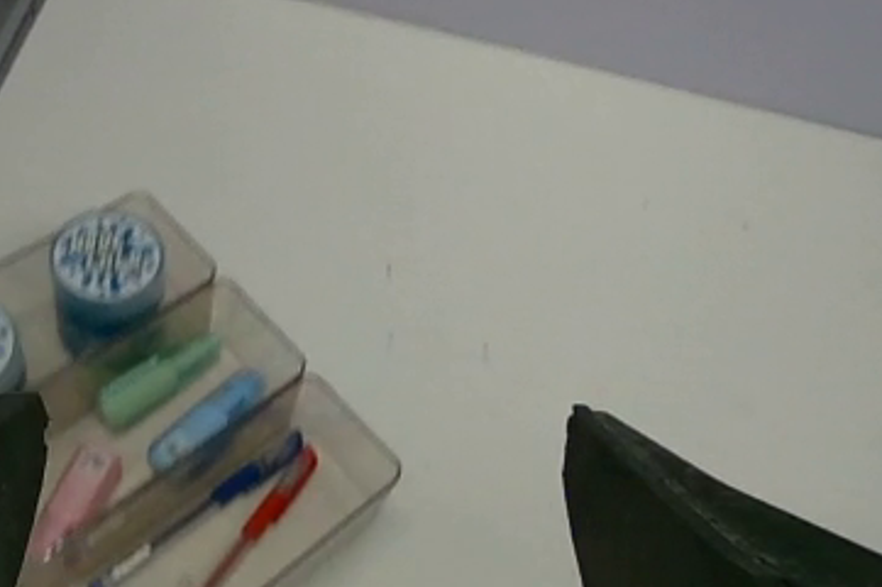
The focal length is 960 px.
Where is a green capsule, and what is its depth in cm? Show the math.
Pixel: (162, 382)
Edge pixels: (102, 413), (218, 346)
Size in the image = sqrt((218 - 102)^2 + (413 - 346)^2) = 134 px
Actual size: about 8.2 cm
Distance = focal length * actual size / size in the image = 960 * 8.2 / 134 = 58.7 cm
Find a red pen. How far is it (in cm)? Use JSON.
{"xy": [238, 556], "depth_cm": 52.1}
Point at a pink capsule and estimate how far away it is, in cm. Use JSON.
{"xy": [79, 507], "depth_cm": 52.1}
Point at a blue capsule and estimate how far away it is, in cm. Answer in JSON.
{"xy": [206, 419], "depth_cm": 55.6}
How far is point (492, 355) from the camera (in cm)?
63.0
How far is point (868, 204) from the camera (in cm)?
78.3
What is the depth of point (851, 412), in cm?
65.7
